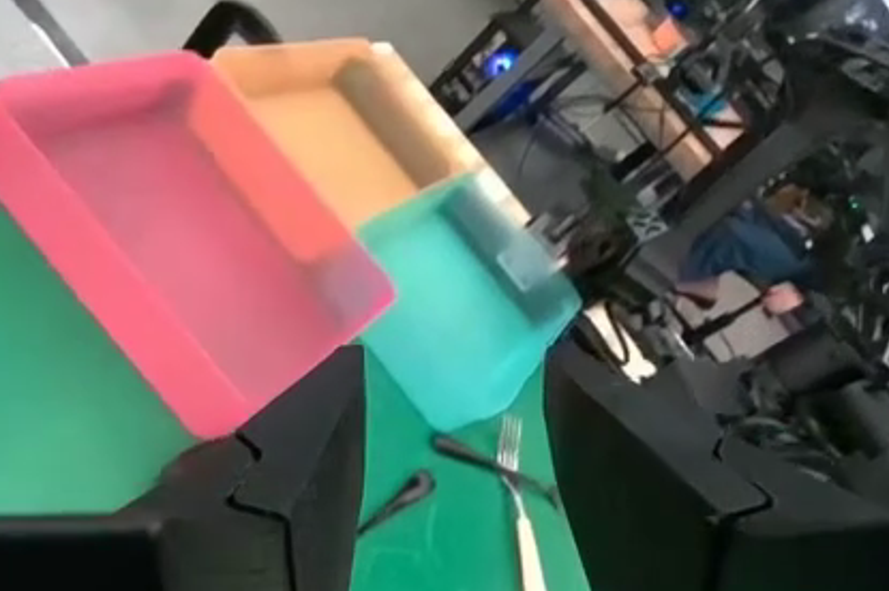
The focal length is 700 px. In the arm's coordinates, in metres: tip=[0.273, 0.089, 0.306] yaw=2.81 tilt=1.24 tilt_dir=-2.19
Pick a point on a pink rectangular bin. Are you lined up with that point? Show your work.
Pink rectangular bin: at (217, 268)
Spot straight below the gripper: below the image
Gap right in the image ≈ 0.068 m
Gap up in the image ≈ 0.300 m
Image right, in the arm's axes = (cos(yaw), sin(yaw)) = (cos(2.81), sin(2.81)) = (-0.946, 0.326)
Image up, in the arm's axes = (-sin(yaw), cos(yaw)) = (-0.326, -0.946)
Move = gap right × image right + gap up × image up = 0.068 × (-0.946, 0.326) + 0.300 × (-0.326, -0.946) = (-0.162, -0.262) m
Goal = tip + move = (0.273, 0.089) + (-0.162, -0.262) = (0.111, -0.173) m
Distance to move = √((-0.162)² + (-0.262)²) = 0.308 m
Lined up (within 0.02 m)? 0.308 ≥ 0.02, so no
